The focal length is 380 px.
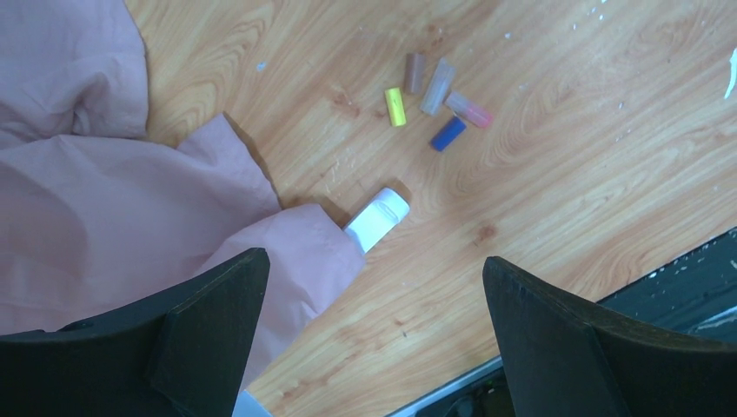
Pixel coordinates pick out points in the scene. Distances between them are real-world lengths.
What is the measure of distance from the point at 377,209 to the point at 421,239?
0.056 m

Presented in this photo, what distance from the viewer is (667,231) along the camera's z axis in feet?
1.021

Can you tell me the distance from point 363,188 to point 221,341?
247 millimetres

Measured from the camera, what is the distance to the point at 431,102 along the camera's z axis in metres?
0.304

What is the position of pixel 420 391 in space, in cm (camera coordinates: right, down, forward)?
(4.9, 19.6, 40.9)

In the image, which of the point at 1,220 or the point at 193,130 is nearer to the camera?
the point at 1,220

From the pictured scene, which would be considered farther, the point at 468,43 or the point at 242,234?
the point at 242,234

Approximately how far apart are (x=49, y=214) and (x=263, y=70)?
21.1cm

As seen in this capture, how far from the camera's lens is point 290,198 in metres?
0.360

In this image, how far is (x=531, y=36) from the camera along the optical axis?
0.282 meters

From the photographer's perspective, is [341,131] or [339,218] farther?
[339,218]

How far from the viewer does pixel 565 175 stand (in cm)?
31.1

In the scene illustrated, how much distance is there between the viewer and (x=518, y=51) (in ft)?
0.943

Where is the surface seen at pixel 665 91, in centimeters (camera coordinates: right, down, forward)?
(21.9, -9.1, 27.9)

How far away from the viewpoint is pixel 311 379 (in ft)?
1.409

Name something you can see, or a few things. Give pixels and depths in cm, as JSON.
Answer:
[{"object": "pink cloth", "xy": [104, 209], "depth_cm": 33.8}]

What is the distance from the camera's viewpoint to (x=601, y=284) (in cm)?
33.6

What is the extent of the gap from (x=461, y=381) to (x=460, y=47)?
32.7cm
